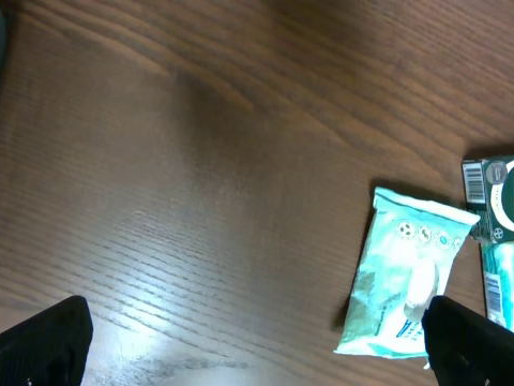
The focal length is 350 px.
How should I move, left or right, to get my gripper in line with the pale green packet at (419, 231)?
Right, I think.

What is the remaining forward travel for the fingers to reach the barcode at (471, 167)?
17.8 centimetres forward.

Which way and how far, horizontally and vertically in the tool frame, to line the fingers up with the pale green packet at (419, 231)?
You'd move 11.7 centimetres right and 5.9 centimetres down.

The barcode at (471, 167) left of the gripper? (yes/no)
no

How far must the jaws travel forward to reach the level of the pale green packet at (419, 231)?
About 13.7 centimetres along the axis.

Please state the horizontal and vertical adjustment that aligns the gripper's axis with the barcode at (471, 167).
It's 16.8 centimetres right and 2.7 centimetres down.

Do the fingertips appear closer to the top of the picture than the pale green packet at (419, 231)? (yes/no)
No.

